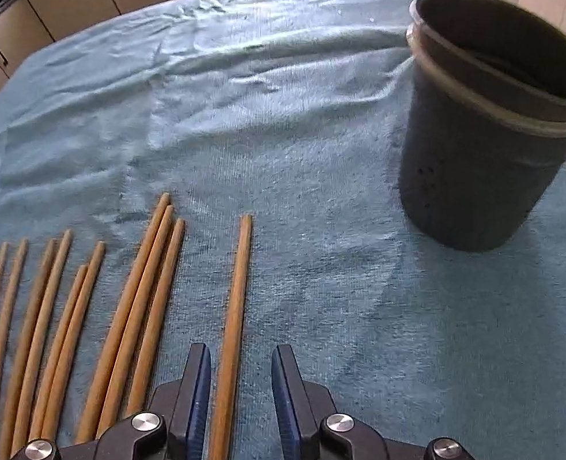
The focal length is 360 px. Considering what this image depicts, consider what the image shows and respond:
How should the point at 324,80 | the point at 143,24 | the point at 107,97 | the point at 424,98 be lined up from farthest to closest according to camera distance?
the point at 143,24, the point at 107,97, the point at 324,80, the point at 424,98

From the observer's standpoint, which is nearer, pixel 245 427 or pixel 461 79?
pixel 461 79

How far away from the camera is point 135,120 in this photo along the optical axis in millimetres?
247

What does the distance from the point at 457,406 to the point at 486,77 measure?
4.95 inches

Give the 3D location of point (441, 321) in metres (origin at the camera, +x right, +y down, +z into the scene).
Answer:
(0.073, 0.039, 0.146)

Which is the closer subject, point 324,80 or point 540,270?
point 540,270

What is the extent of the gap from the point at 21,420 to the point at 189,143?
0.200m

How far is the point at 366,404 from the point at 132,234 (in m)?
0.152

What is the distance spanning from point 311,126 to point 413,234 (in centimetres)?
9.4

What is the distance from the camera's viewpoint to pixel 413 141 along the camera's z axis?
147 millimetres

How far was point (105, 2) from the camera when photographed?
108.3 cm

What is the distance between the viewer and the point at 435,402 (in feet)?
0.418

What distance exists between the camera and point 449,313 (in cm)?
14.7

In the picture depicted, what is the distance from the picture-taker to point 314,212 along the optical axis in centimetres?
18.3

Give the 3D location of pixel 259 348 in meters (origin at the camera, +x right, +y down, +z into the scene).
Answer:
(-0.010, 0.052, 0.149)

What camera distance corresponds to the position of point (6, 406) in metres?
0.137

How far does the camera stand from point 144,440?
0.205 feet

